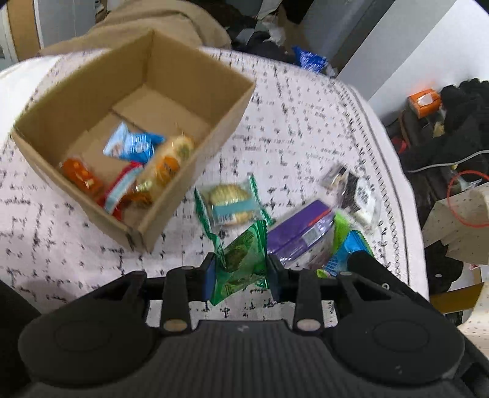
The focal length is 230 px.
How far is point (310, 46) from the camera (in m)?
1.145
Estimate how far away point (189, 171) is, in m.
0.175
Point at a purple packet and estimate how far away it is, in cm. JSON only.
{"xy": [301, 231], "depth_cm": 24.5}
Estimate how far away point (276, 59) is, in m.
1.104
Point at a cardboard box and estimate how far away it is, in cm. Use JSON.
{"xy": [155, 83], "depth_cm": 26.9}
